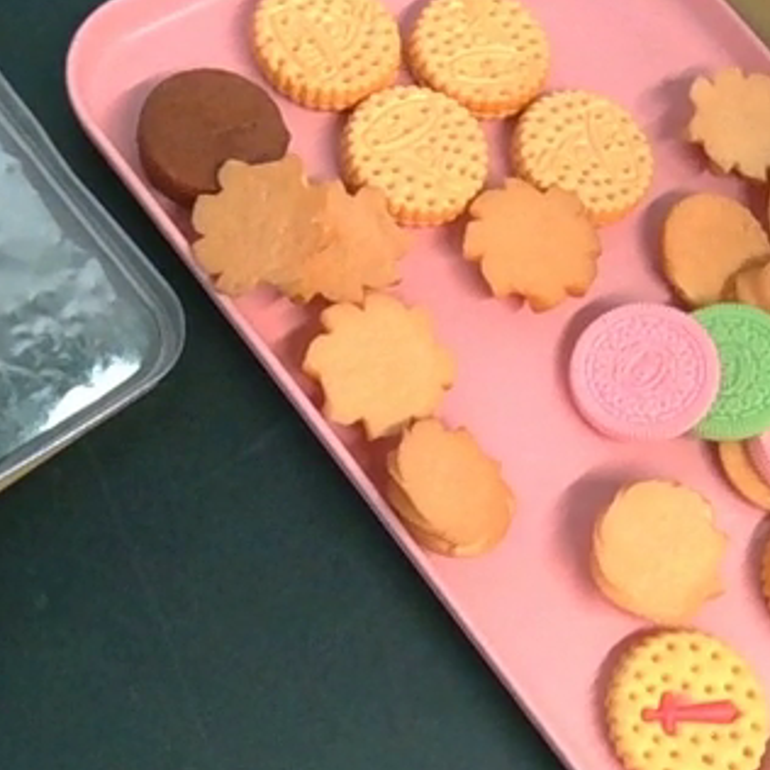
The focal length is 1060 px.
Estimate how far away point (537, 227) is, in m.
0.327
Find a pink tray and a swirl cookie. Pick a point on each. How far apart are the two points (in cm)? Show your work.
Pink tray: pixel (639, 18), depth ≈ 37.4 cm
Swirl cookie: pixel (322, 18), depth ≈ 33.8 cm
Offset in the image plane ≈ 11.3 cm
Depth offset = 37.4 - 33.8 = 3.6 cm
Total distance = sqrt(offset in the image plane^2 + depth offset^2) = sqrt(11.3^2 + 3.6^2) = 11.9 cm
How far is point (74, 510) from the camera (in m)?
0.290
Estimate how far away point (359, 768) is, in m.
0.284
